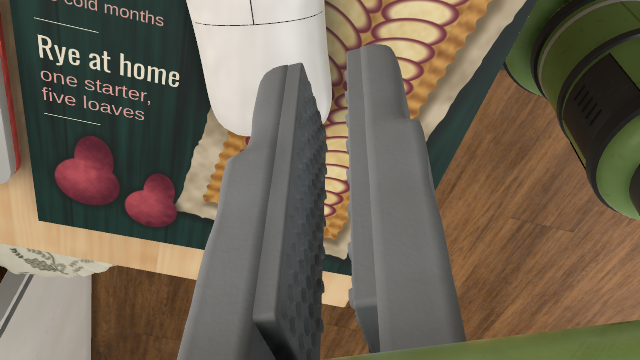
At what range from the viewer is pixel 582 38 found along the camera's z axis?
576 mm

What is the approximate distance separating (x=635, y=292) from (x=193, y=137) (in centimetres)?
163.9

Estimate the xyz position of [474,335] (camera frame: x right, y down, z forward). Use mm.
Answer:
(491, 495, 1710)

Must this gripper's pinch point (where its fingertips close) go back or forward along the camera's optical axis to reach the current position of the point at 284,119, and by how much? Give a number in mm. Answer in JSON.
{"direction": "back", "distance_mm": 36}

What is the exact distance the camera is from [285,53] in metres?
0.224

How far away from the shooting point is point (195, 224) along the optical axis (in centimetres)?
32.6

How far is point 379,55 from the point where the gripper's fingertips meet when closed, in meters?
0.029

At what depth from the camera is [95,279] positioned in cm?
155.8

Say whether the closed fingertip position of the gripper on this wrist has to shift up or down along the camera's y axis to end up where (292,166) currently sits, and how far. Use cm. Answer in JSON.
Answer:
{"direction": "down", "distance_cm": 2.9}

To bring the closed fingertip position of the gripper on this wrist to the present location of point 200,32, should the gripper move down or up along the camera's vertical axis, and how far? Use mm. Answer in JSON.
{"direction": "up", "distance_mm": 30}

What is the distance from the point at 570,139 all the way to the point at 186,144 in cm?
45.9

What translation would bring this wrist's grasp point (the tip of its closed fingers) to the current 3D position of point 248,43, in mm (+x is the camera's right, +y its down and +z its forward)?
(-34, -25, 78)

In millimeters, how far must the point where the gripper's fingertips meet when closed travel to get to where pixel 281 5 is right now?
81

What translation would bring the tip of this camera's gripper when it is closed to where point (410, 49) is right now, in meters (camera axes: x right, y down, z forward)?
(0.037, -0.028, 0.105)

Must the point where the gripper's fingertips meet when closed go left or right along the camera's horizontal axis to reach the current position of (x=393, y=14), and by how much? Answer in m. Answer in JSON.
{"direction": "right", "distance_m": 0.028}

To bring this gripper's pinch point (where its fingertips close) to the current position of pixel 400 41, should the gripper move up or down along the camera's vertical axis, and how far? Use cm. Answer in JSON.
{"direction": "up", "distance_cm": 3.1}

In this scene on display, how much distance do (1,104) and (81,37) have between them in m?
0.058

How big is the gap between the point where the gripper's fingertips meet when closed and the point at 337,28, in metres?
0.105

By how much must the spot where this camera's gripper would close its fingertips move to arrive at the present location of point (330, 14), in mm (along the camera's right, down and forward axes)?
(0, -41, 94)

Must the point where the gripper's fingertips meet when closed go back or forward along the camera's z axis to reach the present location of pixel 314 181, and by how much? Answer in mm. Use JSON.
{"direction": "back", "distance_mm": 33}
